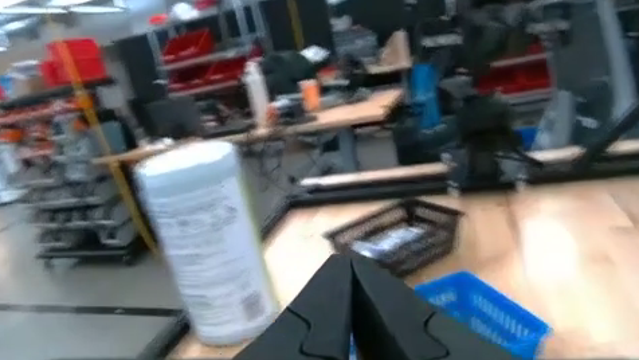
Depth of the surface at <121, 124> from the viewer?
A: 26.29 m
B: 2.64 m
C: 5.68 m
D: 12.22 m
B
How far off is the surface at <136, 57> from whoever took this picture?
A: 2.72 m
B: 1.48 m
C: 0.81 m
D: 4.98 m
D
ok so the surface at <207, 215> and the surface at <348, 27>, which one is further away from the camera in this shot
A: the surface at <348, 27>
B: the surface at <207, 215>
A
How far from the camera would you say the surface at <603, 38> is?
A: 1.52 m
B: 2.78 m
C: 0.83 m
A
